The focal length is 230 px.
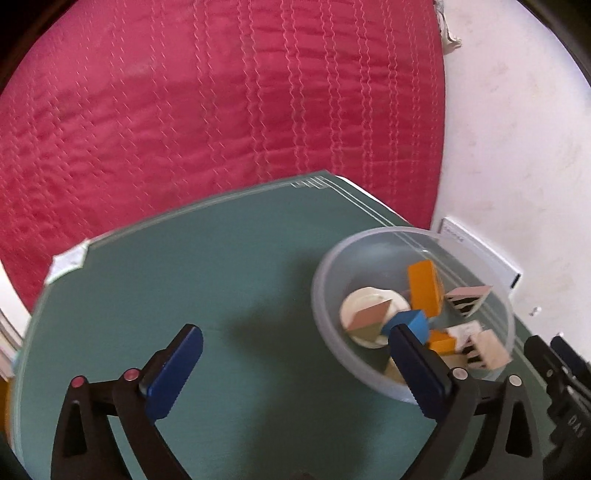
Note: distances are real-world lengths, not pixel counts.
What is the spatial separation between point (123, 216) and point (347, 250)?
510 millimetres

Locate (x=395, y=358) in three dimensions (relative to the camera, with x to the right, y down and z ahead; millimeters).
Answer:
(47, 48, 94)

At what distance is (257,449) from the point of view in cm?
12.7

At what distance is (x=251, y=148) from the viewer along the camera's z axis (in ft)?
1.547

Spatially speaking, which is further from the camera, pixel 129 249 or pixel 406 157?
pixel 406 157

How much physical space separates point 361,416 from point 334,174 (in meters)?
0.557

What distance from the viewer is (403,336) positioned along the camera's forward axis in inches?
3.58

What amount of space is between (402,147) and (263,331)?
2.200 ft

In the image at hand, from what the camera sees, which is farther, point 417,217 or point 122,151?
point 417,217

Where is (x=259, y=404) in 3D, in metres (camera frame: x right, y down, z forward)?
(-0.031, 0.119, 0.158)

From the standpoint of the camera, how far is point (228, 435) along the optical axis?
0.135 m

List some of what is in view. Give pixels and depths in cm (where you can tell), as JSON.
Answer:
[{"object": "blue cube", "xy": [411, 320]}, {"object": "green table mat", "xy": [222, 281], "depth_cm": 27.4}, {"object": "clear plastic bowl", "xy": [320, 295]}, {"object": "white disc", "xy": [369, 297], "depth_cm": 20.8}, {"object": "orange block", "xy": [425, 290], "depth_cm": 20.0}, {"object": "paper tag", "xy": [68, 260]}]

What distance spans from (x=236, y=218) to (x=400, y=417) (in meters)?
0.377

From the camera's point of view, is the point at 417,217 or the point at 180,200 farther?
the point at 417,217

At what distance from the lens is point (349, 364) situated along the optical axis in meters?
0.151

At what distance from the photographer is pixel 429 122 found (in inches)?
22.36

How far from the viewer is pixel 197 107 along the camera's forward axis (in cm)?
37.2

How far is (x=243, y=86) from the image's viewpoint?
0.379 metres
